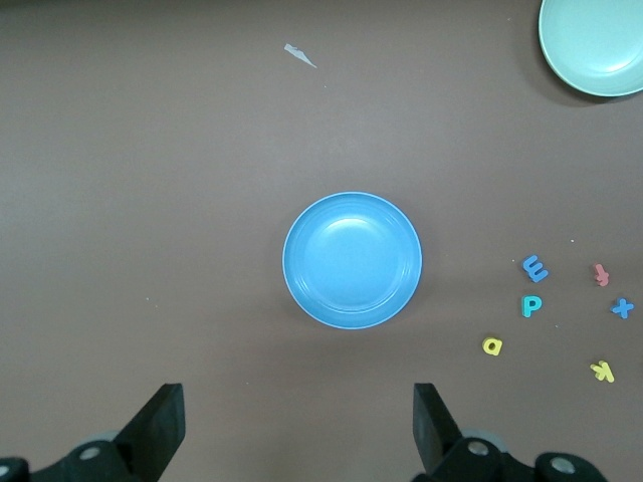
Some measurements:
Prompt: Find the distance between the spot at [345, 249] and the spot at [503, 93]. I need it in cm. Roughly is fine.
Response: roughly 31 cm

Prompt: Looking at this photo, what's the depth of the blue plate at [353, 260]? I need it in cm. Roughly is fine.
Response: roughly 57 cm

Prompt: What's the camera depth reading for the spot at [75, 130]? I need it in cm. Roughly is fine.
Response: roughly 58 cm

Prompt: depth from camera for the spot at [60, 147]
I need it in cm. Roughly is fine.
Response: roughly 58 cm

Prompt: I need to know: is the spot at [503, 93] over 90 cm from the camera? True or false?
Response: false

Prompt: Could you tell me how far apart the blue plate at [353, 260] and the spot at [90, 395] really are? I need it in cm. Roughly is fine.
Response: roughly 47 cm

